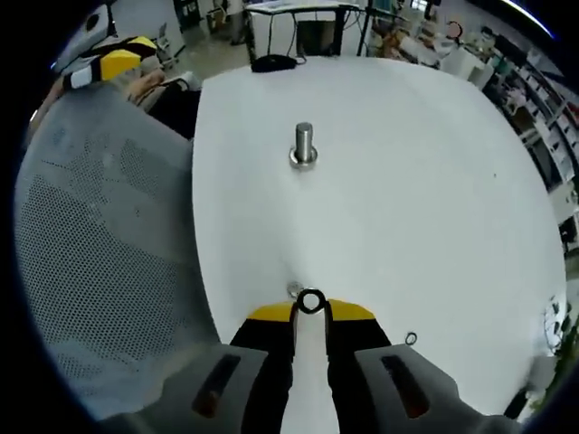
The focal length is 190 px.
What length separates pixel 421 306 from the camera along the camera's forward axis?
0.192 m

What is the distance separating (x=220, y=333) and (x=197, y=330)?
0.155ft

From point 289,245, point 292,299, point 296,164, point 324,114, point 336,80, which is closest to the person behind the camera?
point 292,299

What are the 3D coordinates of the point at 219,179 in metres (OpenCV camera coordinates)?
(-0.118, -0.054, 0.251)

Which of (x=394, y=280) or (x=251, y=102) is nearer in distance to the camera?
(x=394, y=280)

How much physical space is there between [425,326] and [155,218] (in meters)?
0.384

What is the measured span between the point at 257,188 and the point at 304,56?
0.462 metres

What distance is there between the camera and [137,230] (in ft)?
0.551

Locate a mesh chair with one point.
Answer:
[99,272]

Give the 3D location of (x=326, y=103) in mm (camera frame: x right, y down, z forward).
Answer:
(45, -216, 316)

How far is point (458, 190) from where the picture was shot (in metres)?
0.256

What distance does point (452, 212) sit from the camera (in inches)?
9.47

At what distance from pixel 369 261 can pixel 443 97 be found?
0.587 metres

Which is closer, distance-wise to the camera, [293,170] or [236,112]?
[293,170]

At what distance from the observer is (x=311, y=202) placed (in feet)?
0.786

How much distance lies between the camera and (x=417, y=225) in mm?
231

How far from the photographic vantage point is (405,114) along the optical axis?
0.319m

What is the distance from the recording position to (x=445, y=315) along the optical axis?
0.184m
